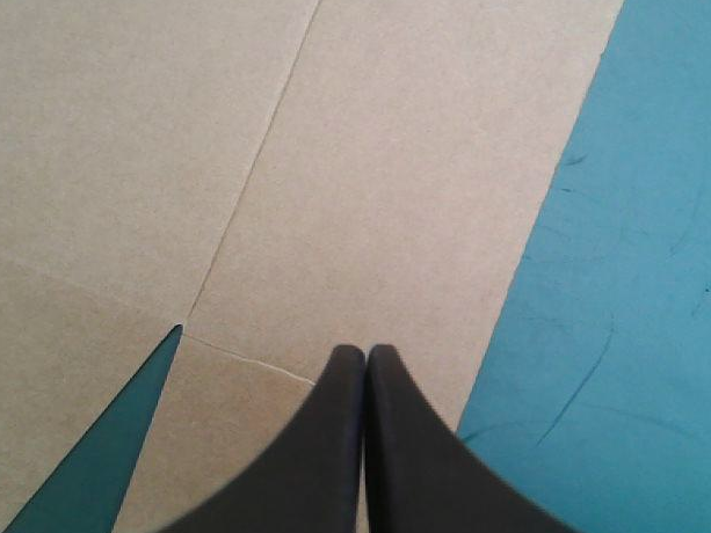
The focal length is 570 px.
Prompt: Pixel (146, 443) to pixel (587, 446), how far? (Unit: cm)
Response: 15.1 cm

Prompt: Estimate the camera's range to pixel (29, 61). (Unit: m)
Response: 0.194 m

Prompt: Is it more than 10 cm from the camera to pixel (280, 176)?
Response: yes

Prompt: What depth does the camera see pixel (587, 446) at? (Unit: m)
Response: 0.205 m

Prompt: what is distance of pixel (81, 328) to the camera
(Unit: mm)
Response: 196 mm

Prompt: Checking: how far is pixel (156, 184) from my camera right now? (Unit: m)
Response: 0.196 m

